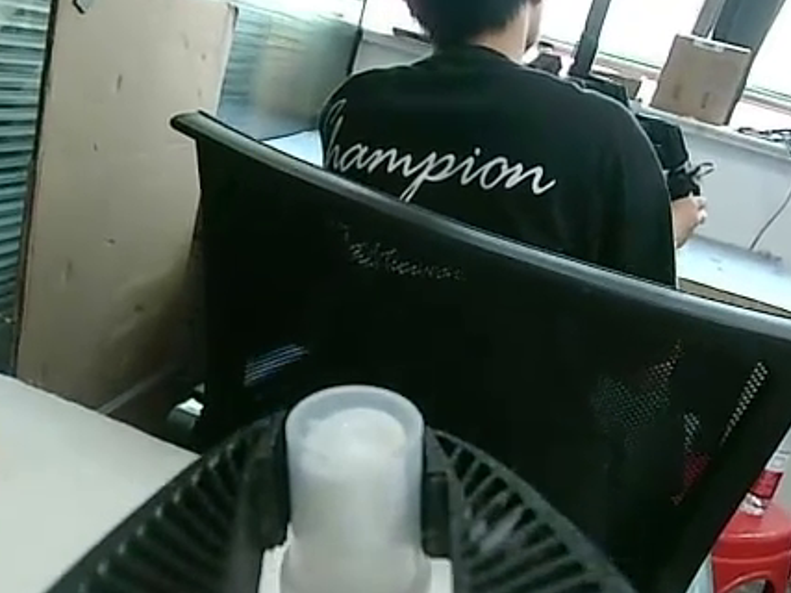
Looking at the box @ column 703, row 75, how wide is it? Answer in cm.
17.9 cm.
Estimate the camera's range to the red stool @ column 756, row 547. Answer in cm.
152.3 cm.
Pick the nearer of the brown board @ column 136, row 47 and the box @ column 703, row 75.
The brown board.
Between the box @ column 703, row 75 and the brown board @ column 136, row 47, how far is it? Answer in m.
1.299 m.
